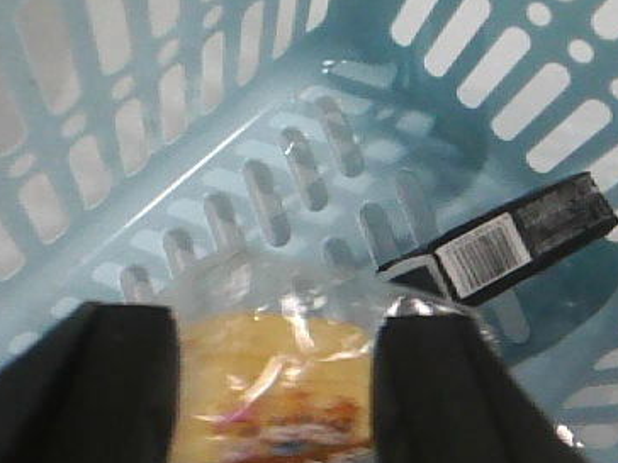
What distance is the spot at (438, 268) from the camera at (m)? 0.283 meters
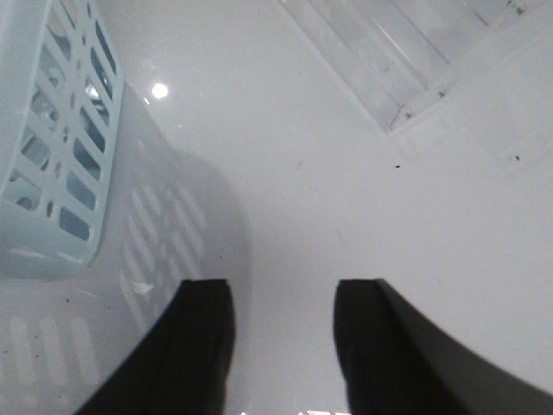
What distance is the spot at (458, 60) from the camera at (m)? 0.335 meters
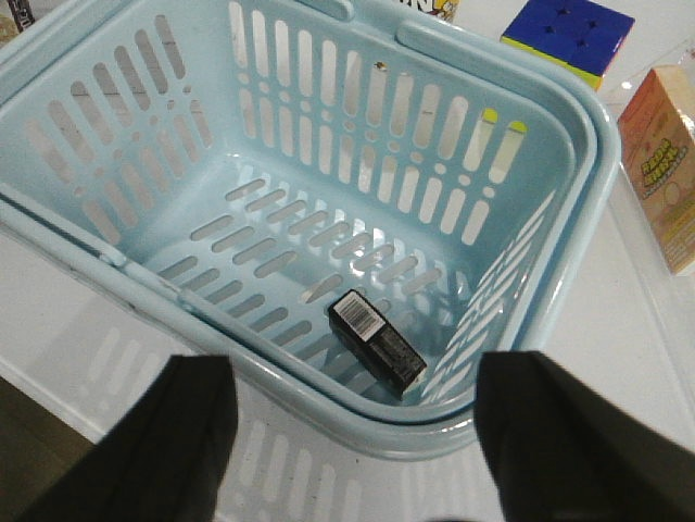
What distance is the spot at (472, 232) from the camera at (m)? 0.408 meters
